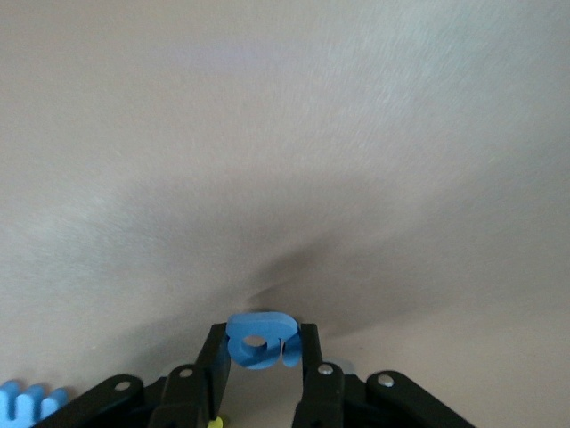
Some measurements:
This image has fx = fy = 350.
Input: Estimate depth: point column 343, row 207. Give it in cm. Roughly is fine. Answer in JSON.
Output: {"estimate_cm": 16}
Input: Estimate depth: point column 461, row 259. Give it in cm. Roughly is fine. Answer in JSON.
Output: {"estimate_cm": 17}
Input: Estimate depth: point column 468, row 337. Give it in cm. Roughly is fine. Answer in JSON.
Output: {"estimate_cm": 17}
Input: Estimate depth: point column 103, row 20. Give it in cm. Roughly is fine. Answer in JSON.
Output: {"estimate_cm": 16}
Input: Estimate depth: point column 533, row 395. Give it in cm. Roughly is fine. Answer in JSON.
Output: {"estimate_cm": 18}
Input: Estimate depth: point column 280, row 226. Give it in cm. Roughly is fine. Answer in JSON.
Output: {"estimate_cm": 17}
